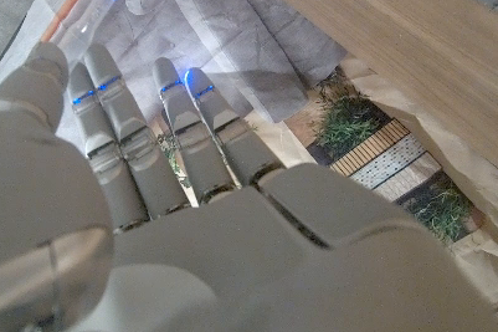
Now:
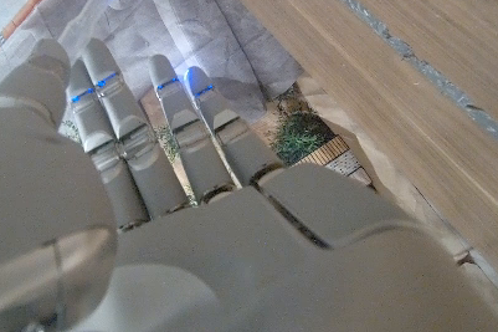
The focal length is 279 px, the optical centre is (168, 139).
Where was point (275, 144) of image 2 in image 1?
[321, 135]
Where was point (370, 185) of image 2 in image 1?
[440, 172]
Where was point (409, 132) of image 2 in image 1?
[494, 102]
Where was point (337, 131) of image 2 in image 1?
[393, 114]
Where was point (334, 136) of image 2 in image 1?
[390, 119]
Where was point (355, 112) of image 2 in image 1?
[415, 89]
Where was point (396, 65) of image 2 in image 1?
[479, 20]
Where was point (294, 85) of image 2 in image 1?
[338, 68]
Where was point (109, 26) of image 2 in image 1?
[133, 33]
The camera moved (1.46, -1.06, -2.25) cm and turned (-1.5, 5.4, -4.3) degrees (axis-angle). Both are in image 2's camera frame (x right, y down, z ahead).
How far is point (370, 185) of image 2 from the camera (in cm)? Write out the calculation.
Match in image 1: (440, 172)
Lens distortion: small
Without the rotation = (440, 172) rotated by (1.5, -5.4, 4.3) degrees = (390, 180)
Parallax in x = 390 − 370 = 20 px
Pixels from centre = 390 − 168 = 222 px
Depth = (focal length × move right − pixels from centre × move ahead) / parallax = (279 × 1.46 − 222 × (-2.25)) / 20 = (407.34 − (-499.5)) / 20 = 906.84 / 20 = 45.3 cm
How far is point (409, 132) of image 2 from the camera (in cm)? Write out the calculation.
Match in image 1: (494, 102)
Lens distortion: small
Without the rotation = (494, 102) rotated by (1.5, -5.4, 4.3) degrees = (440, 120)
Parallax in x = 440 − 409 = 31 px
Pixels from centre = 440 − 168 = 272 px
Depth = (focal length × move right − pixels from centre × move ahead) / parallax = (279 × 1.46 − 272 × (-2.25)) / 31 = (407.34 − (-612)) / 31 = 1019.34 / 31 = 32.9 cm
